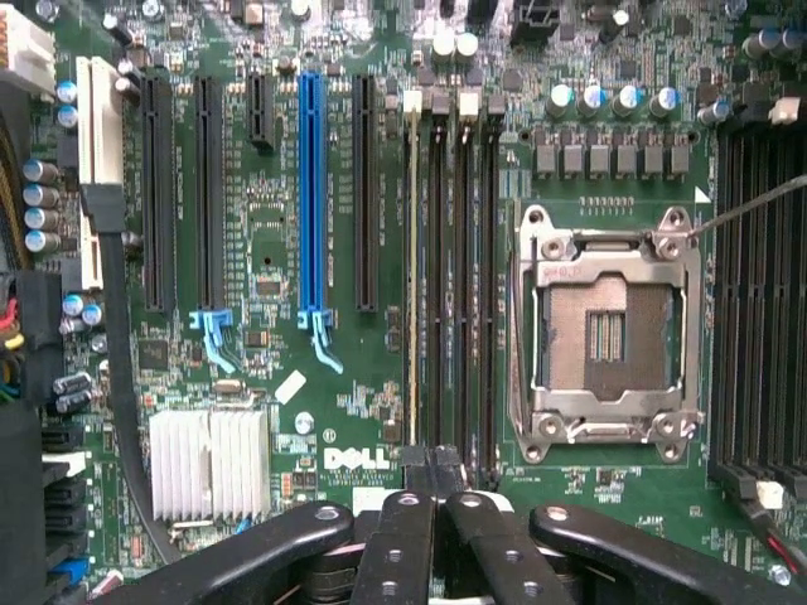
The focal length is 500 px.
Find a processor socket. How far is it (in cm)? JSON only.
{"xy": [605, 329], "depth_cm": 19.9}
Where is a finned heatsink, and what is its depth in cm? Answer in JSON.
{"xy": [207, 464], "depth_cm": 19.6}
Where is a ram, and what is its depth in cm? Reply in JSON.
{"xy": [411, 276], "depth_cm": 19.9}
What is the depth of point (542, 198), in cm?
20.0
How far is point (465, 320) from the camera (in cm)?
20.0
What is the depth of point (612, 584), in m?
0.09
